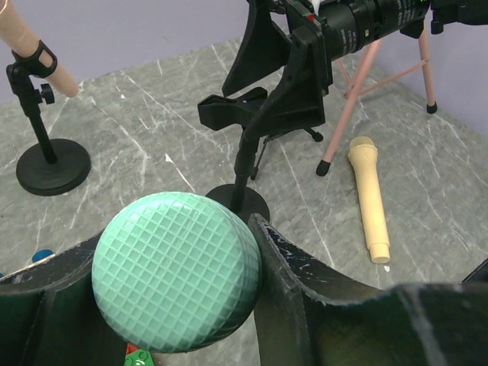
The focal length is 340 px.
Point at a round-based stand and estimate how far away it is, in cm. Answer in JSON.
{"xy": [47, 179], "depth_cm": 53.3}
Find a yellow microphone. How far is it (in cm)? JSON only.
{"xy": [361, 147], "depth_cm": 59.4}
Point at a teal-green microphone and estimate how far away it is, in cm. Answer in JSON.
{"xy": [177, 258], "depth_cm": 8.2}
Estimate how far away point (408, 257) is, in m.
0.511
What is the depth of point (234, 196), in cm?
49.2
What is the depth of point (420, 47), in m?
0.665
